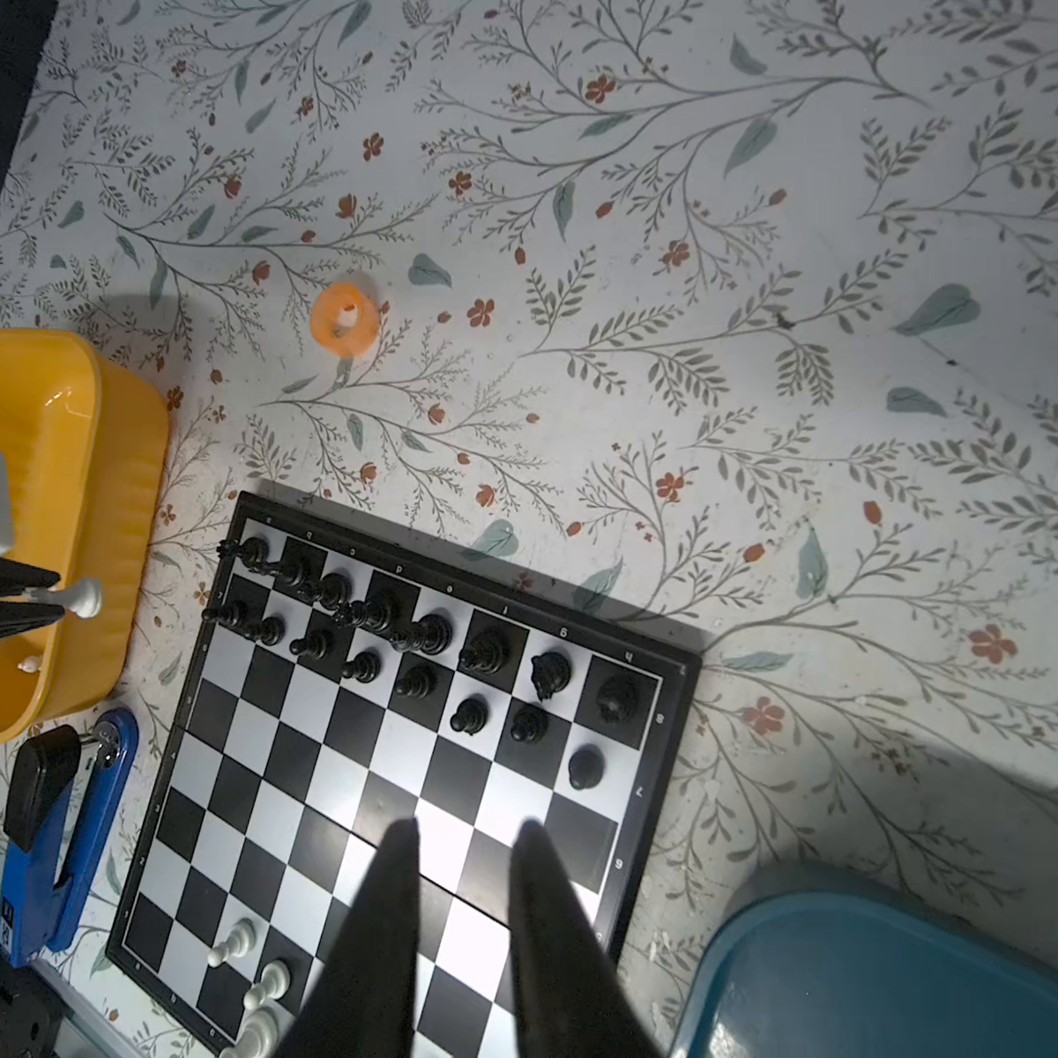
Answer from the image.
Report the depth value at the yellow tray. That's 46.1 centimeters.
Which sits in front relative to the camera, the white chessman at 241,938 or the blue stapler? the white chessman
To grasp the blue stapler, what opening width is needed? Probably around 6.4 centimeters.
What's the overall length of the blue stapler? Somewhere around 14.4 centimeters.
